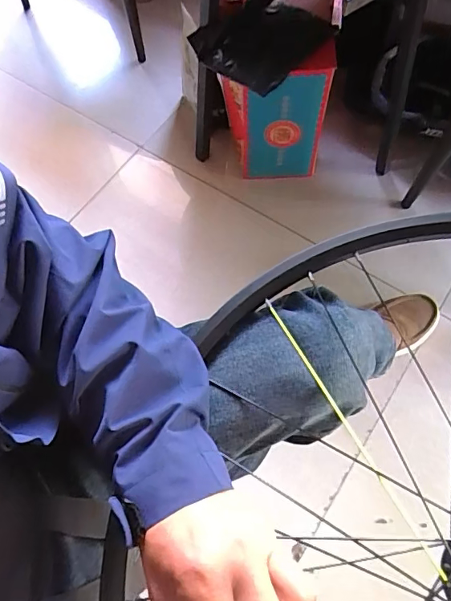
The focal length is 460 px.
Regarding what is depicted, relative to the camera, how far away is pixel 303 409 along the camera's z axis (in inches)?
15.56

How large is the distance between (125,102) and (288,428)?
3.685 feet

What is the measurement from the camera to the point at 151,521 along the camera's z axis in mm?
309

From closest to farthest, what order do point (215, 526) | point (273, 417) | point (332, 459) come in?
point (215, 526) → point (273, 417) → point (332, 459)

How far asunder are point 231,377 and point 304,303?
9.6cm

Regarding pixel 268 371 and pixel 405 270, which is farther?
pixel 405 270

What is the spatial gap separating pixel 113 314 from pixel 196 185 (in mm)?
795

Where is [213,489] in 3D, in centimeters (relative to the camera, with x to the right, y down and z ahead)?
(-0.8, 13.2, 32.6)

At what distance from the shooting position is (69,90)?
145.0cm

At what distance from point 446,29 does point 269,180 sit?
0.493m

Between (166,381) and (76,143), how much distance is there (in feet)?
3.504

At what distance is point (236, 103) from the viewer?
89.0cm

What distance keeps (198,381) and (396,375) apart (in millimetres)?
605

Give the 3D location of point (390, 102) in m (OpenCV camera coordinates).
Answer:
(0.320, -0.386, 0.887)

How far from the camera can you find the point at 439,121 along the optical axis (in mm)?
959

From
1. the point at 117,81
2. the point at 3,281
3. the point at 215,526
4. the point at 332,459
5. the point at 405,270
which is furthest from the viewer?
the point at 117,81

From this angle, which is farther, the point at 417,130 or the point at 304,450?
the point at 417,130

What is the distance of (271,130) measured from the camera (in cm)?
90.3

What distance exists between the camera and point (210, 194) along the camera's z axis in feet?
3.638

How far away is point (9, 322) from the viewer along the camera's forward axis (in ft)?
1.183

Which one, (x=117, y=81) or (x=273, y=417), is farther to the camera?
(x=117, y=81)

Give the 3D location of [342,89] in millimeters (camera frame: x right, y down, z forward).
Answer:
(298, -540, 1166)

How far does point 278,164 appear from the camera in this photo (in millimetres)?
1008
